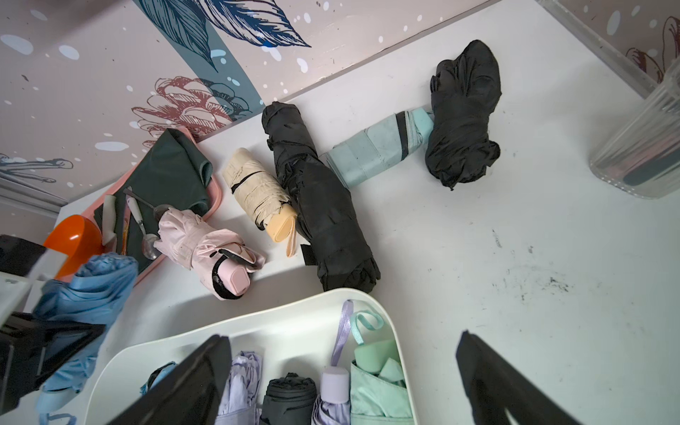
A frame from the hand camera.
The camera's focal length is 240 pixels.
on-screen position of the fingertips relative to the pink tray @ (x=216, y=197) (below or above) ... below
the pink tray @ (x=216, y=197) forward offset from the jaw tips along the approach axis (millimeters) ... 333
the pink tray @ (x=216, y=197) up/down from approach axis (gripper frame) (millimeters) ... down: 85
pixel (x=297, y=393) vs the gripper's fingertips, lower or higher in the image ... lower
